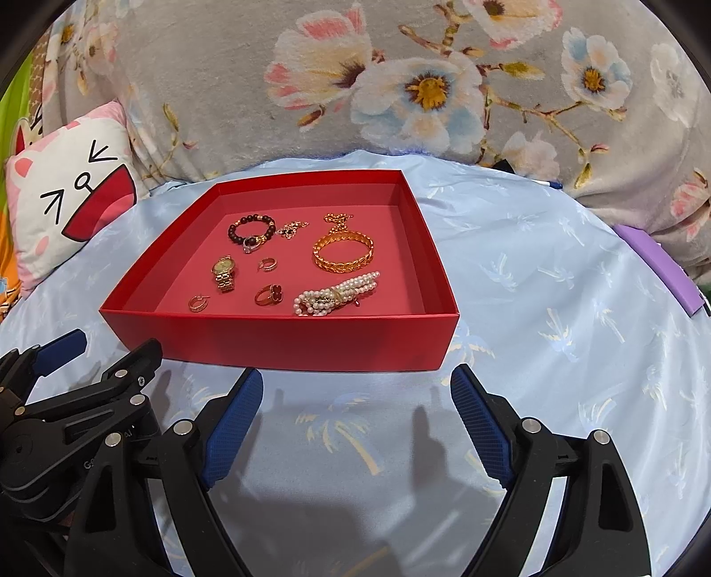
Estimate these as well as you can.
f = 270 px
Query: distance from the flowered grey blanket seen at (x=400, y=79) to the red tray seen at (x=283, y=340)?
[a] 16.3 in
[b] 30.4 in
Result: [a] 16.3 in
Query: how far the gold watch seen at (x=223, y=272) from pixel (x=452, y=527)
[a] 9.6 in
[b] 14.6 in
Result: [a] 9.6 in
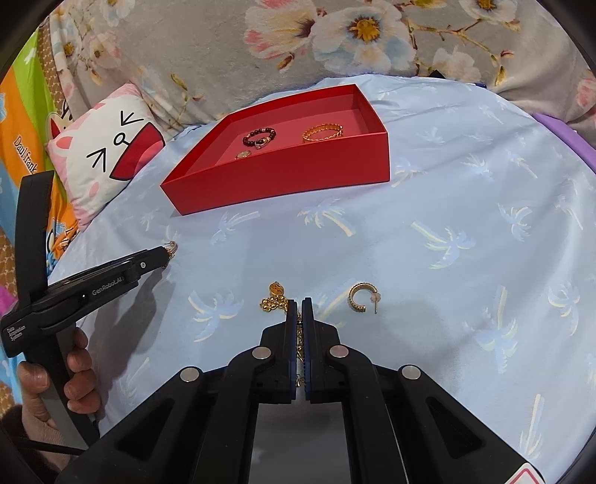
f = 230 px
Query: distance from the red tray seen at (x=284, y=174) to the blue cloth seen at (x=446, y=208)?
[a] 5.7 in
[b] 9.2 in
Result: [a] 5.7 in
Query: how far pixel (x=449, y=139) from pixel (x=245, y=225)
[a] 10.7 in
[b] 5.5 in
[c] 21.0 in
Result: [a] 10.7 in
